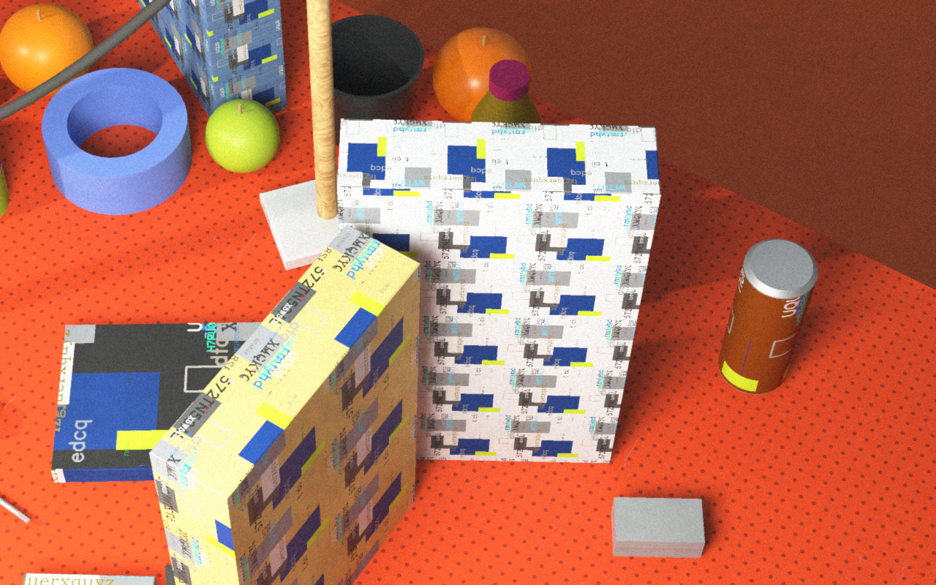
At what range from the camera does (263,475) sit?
1.049 metres

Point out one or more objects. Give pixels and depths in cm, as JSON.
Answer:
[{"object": "can", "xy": [767, 315], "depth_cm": 132.7}]

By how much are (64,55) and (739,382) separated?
1.986ft

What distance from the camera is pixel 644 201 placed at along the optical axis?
3.680 ft

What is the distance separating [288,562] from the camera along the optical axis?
1161mm

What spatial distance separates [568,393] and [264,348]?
0.294 metres

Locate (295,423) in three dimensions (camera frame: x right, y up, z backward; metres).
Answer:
(-0.098, -0.074, -1.054)

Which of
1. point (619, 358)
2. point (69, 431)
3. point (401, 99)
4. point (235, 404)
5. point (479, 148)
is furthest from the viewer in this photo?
point (401, 99)

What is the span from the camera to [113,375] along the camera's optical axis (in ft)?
4.540

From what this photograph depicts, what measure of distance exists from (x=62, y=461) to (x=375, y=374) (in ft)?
1.044

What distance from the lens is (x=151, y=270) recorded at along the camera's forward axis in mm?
1462

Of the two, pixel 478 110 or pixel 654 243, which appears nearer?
pixel 478 110

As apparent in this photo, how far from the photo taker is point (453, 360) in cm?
126.3

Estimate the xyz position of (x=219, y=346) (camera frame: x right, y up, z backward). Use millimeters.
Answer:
(-187, -41, -1402)

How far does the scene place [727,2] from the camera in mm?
2857

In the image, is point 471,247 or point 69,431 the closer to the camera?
point 471,247

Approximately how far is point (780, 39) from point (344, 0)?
0.664m

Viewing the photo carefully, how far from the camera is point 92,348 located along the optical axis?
55.00 inches
